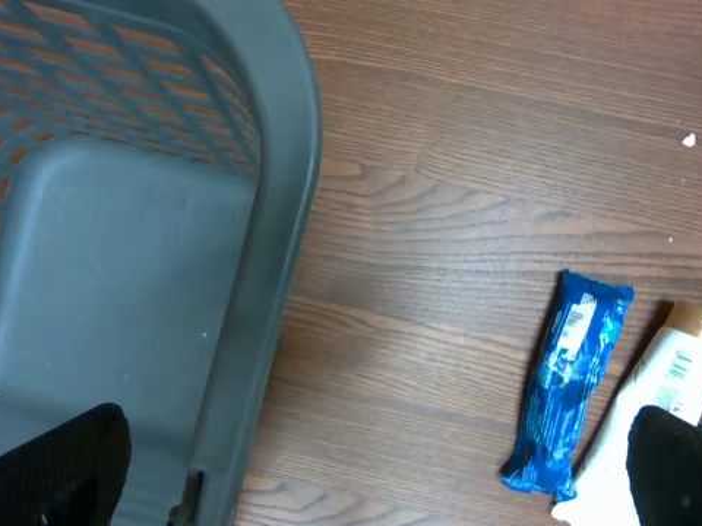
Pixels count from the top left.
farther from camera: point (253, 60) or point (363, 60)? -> Point (363, 60) is further.
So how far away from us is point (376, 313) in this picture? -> Point (376, 313) sits about 41.3 centimetres away.
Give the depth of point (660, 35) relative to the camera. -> Point (660, 35) sits about 40.3 centimetres away.
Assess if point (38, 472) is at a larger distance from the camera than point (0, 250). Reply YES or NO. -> NO
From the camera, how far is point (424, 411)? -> That's 41.0 centimetres.
